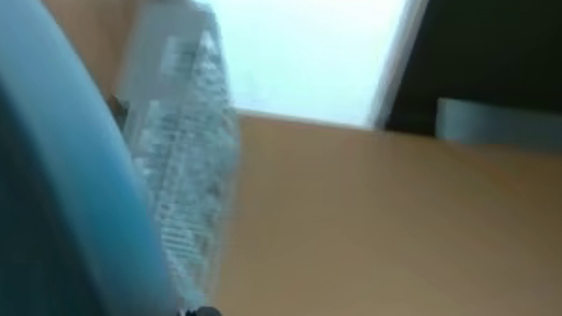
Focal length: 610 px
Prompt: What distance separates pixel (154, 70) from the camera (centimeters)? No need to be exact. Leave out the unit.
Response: 78

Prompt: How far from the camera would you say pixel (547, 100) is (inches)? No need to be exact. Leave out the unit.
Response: 51

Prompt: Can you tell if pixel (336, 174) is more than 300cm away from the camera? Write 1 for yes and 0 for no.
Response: 0

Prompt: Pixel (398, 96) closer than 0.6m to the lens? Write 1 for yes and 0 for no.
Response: 0

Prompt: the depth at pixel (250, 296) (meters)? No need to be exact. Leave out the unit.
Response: 1.20

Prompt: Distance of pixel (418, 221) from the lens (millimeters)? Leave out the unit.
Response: 1269

